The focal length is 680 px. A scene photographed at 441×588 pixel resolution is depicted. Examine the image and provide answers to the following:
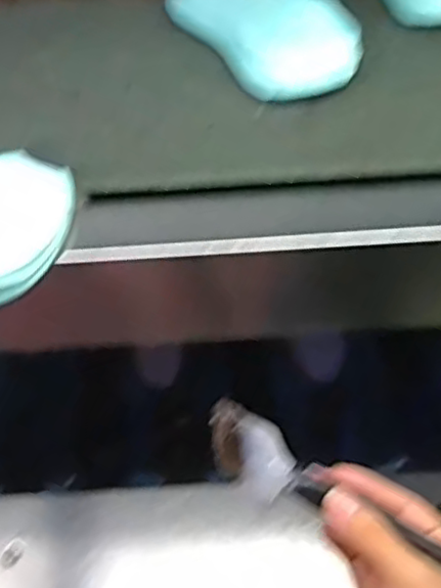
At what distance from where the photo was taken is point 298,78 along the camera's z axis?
0.475 m

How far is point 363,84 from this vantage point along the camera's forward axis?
50.8cm

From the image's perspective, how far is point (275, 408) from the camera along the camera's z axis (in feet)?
2.847

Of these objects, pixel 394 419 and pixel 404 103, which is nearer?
pixel 404 103

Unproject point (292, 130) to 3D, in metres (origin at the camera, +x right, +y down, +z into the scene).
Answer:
(0.045, -0.110, 0.480)

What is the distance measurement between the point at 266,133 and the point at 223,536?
0.447 meters

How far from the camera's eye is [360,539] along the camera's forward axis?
35.4cm

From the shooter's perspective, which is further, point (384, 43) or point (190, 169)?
point (384, 43)

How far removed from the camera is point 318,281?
0.856 meters

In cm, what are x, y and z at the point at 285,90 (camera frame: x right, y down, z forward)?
(4.1, -13.7, 47.7)

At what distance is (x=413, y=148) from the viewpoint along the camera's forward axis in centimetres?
47.9

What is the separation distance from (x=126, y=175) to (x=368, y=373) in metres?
0.505

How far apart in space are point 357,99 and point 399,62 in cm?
5.3

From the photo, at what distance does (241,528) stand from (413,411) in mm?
249

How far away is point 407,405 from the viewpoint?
0.837 meters

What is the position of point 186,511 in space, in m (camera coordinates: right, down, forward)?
(-0.038, 0.235, 0.733)

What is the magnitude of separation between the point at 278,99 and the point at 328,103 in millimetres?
38

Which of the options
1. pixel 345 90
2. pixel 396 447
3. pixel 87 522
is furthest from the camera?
pixel 396 447

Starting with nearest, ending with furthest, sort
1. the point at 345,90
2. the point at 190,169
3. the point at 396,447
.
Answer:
1. the point at 190,169
2. the point at 345,90
3. the point at 396,447

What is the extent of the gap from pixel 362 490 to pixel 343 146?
0.742 feet

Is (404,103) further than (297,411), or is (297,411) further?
(297,411)

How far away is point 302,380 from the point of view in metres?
0.869

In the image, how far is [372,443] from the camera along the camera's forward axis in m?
0.846
